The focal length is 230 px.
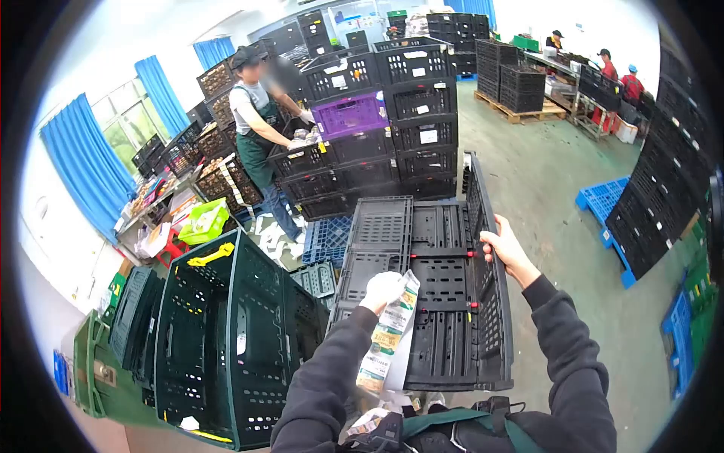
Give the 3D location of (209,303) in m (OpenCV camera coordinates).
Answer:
(-0.647, 0.297, 0.715)

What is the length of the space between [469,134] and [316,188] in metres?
1.613

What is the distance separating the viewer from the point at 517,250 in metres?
0.362

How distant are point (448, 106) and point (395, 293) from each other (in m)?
1.019

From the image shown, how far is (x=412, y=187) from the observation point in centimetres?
150.4

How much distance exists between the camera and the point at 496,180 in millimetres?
1718

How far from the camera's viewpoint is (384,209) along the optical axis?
0.770 m

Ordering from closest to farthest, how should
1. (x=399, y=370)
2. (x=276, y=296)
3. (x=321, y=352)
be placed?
1. (x=321, y=352)
2. (x=399, y=370)
3. (x=276, y=296)

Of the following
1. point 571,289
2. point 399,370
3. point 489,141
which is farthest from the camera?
point 489,141

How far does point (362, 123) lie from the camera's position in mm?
1153

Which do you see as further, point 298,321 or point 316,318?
point 316,318

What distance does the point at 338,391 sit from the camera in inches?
12.46

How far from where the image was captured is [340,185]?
1.482m

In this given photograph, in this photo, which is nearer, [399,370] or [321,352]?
[321,352]

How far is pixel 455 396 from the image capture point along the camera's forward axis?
0.900 m

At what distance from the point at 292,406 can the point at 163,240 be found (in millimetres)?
2259

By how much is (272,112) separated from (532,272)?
1541mm

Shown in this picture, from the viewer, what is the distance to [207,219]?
1.874 metres

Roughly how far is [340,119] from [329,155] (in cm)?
24.2

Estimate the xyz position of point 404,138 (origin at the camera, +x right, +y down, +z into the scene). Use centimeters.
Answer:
(18.0, -51.0, 124.3)

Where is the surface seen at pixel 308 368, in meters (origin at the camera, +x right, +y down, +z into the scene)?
(-0.103, 0.224, 0.309)

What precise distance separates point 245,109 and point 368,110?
68.3 centimetres

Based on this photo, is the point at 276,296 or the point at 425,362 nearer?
the point at 425,362
